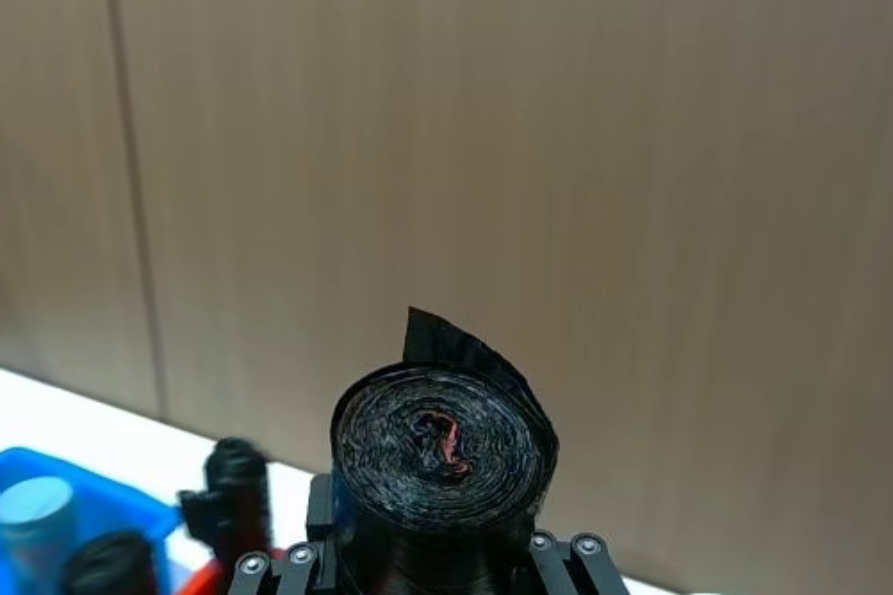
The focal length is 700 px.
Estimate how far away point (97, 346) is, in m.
0.722
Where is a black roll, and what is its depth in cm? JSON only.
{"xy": [444, 442], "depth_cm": 12.8}
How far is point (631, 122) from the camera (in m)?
0.427
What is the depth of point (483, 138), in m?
0.472
